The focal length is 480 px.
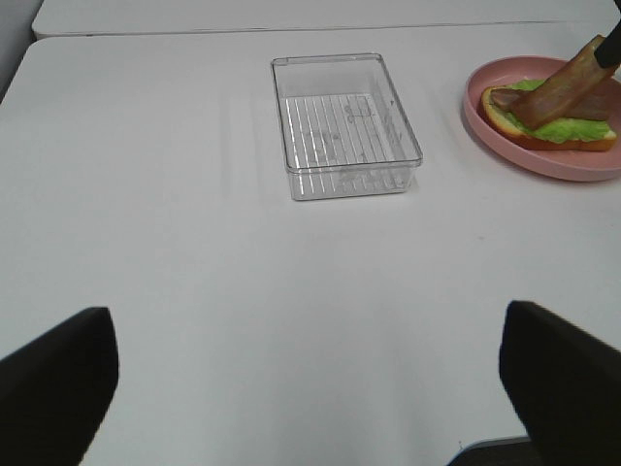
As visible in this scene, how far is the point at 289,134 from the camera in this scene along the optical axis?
0.55 m

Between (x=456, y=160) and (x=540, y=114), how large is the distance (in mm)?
102

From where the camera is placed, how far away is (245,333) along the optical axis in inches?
15.17

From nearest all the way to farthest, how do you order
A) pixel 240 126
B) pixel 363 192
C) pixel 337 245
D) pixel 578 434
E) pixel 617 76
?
pixel 578 434 → pixel 337 245 → pixel 363 192 → pixel 240 126 → pixel 617 76

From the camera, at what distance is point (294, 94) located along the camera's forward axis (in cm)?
59.7

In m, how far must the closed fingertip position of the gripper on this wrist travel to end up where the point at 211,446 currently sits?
0.25

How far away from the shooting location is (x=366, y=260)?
0.44m

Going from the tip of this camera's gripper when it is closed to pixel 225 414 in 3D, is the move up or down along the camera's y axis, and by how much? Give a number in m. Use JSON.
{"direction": "down", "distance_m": 0.113}

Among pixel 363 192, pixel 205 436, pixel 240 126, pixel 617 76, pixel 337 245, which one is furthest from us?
pixel 617 76

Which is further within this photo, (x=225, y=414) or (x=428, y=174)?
(x=428, y=174)

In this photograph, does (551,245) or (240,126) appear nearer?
(551,245)

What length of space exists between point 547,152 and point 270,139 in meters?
0.31

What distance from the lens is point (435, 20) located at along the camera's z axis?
0.72 m

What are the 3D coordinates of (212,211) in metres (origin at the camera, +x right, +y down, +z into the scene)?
(-0.094, -0.001, 0.469)

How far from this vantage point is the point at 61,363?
95mm

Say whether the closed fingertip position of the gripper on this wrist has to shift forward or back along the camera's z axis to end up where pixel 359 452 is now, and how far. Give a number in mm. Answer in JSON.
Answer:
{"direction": "forward", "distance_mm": 209}

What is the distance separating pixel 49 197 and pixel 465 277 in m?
0.40

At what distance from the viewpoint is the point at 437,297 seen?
1.353 feet

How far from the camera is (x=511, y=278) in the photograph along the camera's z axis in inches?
16.85

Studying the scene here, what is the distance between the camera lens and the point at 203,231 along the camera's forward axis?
45.3cm

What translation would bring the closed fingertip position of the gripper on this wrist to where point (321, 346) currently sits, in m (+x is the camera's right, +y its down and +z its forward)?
(0.011, 0.075, 0.259)

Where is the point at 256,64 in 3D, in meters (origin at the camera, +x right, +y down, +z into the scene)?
(-0.069, -0.196, 0.638)

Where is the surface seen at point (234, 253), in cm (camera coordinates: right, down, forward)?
(-6.8, 3.8, 43.6)

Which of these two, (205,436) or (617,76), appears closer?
(205,436)

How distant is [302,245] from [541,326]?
1.136 feet

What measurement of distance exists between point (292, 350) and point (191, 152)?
0.25m

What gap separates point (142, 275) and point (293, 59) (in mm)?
303
